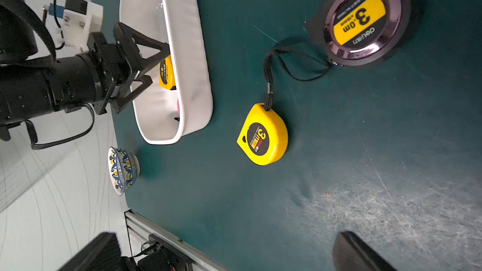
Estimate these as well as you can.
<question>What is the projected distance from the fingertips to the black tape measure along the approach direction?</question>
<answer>Around 11.2cm.</answer>
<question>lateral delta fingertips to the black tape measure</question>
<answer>Right 9.6cm.</answer>
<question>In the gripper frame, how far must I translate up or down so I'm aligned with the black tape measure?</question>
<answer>Up 6.8cm.</answer>
